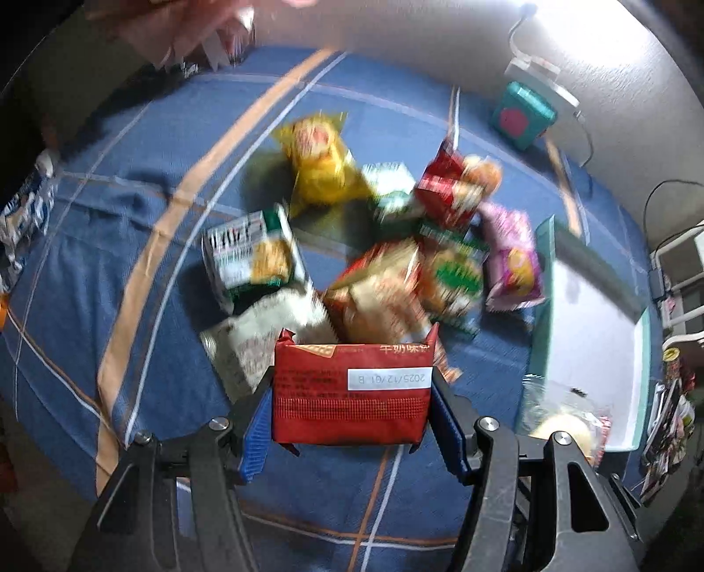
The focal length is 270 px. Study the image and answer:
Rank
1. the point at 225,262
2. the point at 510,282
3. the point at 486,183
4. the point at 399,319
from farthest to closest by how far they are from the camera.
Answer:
the point at 486,183, the point at 510,282, the point at 225,262, the point at 399,319

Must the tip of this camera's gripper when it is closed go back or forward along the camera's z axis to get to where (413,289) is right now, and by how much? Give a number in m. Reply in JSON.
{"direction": "forward", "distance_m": 0.020}

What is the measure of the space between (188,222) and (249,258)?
8.5 centimetres

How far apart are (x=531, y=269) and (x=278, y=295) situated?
0.668ft

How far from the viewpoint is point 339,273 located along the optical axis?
0.664ft

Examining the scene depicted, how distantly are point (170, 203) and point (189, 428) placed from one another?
193mm

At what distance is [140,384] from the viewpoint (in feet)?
0.51

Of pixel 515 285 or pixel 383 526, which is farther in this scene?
pixel 515 285

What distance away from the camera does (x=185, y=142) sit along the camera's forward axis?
22.0 centimetres

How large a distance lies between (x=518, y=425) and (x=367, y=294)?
0.589 feet

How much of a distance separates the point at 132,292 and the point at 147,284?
0.02 metres

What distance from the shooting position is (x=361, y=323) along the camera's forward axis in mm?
149

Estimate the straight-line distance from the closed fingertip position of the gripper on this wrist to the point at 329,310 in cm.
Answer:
4.7

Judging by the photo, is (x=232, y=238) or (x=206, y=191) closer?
(x=232, y=238)

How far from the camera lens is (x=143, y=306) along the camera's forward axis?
17.1 cm

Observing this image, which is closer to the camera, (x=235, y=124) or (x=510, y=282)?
(x=510, y=282)

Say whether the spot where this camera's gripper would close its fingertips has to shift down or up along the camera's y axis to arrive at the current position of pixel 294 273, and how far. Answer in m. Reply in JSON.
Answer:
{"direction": "up", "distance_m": 0.053}

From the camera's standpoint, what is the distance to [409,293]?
0.15 metres

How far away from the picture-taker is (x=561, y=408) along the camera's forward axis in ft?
0.64

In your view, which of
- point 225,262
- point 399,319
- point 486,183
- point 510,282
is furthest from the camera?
point 486,183

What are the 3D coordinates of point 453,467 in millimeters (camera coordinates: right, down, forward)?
(32, 51, 68)

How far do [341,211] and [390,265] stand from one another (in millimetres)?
85

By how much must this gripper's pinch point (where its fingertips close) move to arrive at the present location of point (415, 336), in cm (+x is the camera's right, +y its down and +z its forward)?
(3.6, -1.5, 1.7)

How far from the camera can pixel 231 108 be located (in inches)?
9.58

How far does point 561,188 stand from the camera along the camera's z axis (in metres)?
0.30

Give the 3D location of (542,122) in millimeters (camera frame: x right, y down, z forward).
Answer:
(267, -249, 242)

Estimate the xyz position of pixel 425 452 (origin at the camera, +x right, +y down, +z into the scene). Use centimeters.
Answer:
(5.5, 11.1, 17.2)
